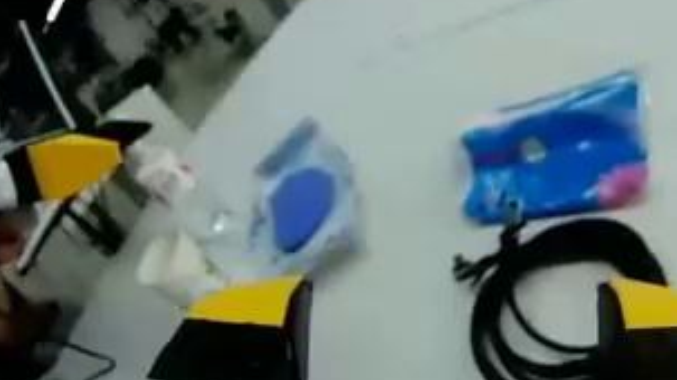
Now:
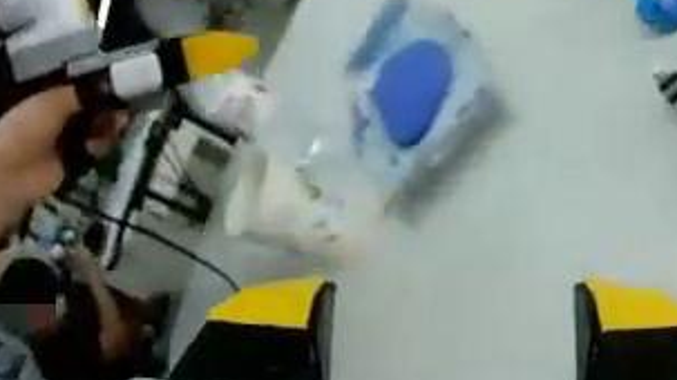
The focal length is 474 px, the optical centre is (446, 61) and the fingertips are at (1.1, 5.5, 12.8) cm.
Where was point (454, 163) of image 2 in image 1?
[317, 277]
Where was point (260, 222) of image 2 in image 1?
[168, 280]
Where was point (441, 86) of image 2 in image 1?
[323, 211]
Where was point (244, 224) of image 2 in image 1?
[155, 278]
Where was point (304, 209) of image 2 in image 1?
[202, 279]
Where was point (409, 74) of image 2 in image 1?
[302, 194]
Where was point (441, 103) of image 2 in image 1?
[319, 225]
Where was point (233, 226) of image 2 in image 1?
[146, 277]
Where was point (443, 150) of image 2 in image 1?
[311, 265]
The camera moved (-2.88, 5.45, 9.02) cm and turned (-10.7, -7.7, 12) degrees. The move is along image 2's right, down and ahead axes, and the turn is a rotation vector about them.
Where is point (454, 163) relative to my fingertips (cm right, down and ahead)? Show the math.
Same point in image 1: (317, 277)
Lens distortion: too large to triangulate
Depth ≈ 29.0 cm
Right of the camera = (x - centre x) × depth / focal length = (454 - 446) × 29.0 / 474 = 0.5 cm
Down from the camera = (y - centre y) × depth / focal length = (163 - 61) × 29.0 / 474 = 6.2 cm
From the fingertips = (right, down, depth) - fingertips = (0.5, 6.2, 29.0) - (1.1, 5.5, 12.8) = (-0.6, 0.7, 16.2) cm
If I closed now, would that point be between the fingertips? no
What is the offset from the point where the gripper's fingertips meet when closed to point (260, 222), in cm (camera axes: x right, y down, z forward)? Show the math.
Same point in image 1: (168, 280)
Lens distortion: too large to triangulate
Depth ≈ 27.8 cm
Right of the camera ≈ -12.0 cm
Down from the camera ≈ 10.4 cm
From the fingertips = (right, down, depth) - fingertips = (-12.0, 10.4, 27.8) - (1.1, 5.5, 12.8) = (-13.1, 4.9, 15.0) cm
If I closed now, would that point be between the fingertips? no
